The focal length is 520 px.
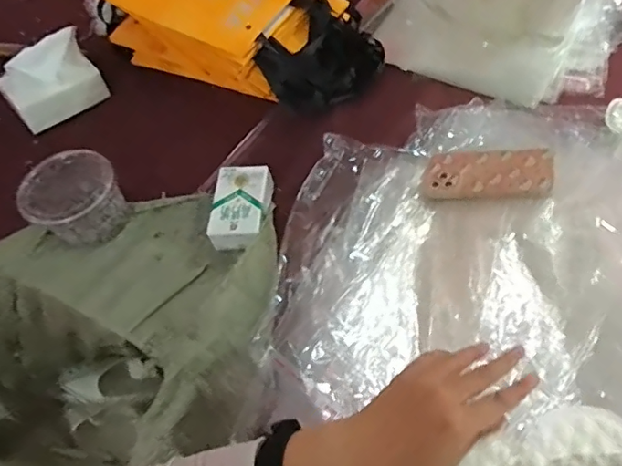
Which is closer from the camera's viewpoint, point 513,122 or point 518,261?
point 518,261

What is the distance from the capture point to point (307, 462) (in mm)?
358

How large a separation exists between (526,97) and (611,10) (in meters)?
0.234

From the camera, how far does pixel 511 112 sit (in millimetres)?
655

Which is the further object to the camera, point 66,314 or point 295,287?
point 66,314

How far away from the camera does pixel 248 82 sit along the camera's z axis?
77.1 cm

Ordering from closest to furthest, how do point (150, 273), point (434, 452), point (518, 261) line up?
point (434, 452) < point (518, 261) < point (150, 273)

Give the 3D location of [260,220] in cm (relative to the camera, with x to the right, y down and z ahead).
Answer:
(-6.0, -1.5, 65.7)

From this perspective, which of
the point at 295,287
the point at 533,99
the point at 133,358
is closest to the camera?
the point at 295,287

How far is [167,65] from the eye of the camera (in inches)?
33.71

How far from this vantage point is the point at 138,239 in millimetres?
701

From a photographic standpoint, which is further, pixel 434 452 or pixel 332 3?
pixel 332 3

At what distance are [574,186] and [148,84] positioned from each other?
26.50 inches

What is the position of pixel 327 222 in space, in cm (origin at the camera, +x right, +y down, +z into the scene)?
(2.3, -1.2, 66.2)

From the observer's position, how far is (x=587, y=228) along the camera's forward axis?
0.514 metres

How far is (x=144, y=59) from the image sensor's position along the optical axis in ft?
2.867

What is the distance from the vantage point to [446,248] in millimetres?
574

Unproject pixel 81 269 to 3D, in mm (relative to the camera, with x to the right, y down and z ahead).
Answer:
(-284, 47, 694)

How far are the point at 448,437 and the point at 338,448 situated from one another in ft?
0.256

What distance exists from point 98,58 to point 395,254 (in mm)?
614

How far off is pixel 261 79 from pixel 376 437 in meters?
0.561

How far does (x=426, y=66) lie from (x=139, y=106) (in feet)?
1.529

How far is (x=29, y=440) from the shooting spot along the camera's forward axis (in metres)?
0.807
